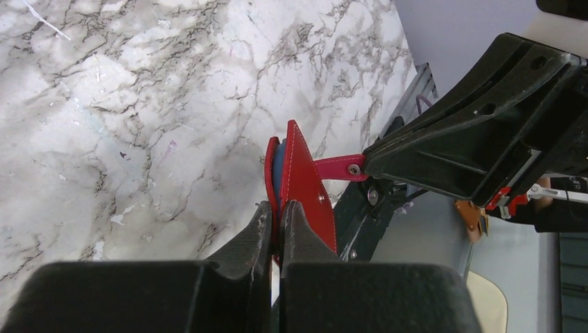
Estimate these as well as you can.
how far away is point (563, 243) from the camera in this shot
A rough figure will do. About 2121 mm
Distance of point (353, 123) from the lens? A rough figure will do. About 453 mm
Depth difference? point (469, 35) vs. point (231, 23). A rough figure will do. About 307 mm
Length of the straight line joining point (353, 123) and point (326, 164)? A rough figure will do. About 262 mm
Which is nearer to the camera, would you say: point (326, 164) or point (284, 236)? Point (284, 236)
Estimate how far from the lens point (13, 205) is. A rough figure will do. About 174 mm
